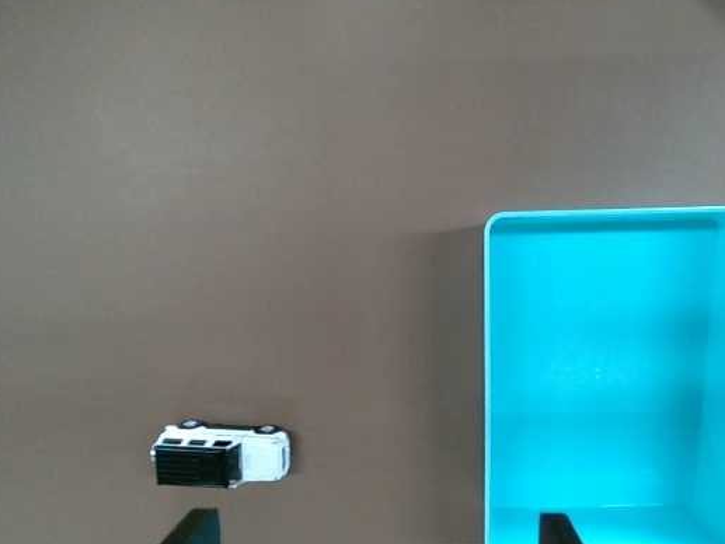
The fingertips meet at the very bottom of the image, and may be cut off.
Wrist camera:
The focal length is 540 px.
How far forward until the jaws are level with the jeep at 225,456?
Around 13.4 in
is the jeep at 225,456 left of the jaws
Yes
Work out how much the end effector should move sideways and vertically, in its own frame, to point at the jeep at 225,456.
Left by 6.7 in and down by 4.1 in
